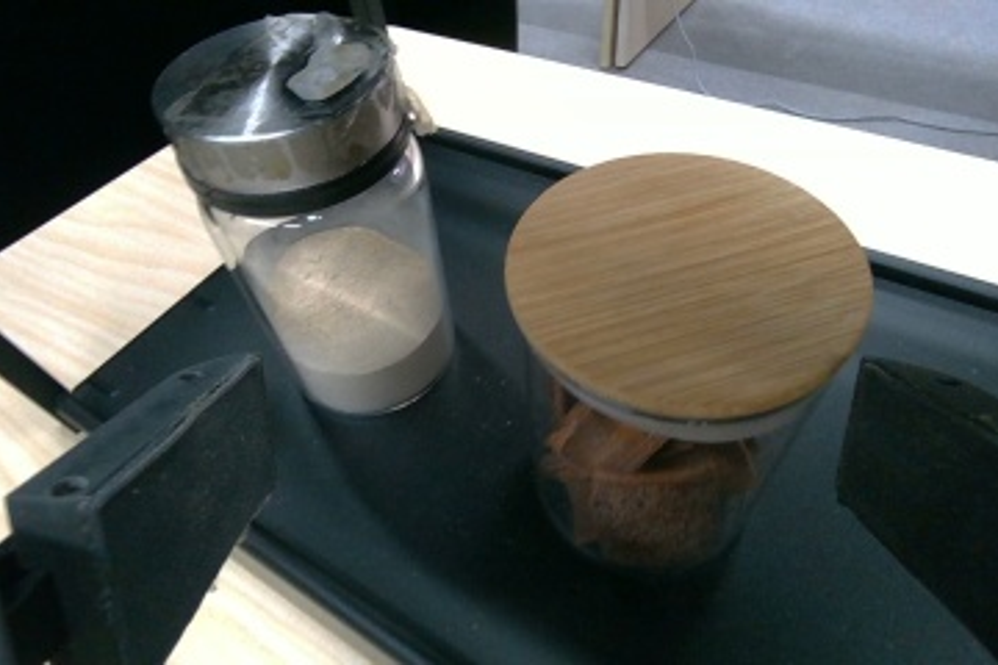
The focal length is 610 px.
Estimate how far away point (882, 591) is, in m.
0.156
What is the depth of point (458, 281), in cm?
23.9
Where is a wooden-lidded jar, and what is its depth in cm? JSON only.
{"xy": [669, 403], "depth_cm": 9.7}
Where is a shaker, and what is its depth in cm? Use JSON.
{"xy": [311, 209], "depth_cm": 13.4}
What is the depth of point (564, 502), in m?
0.155
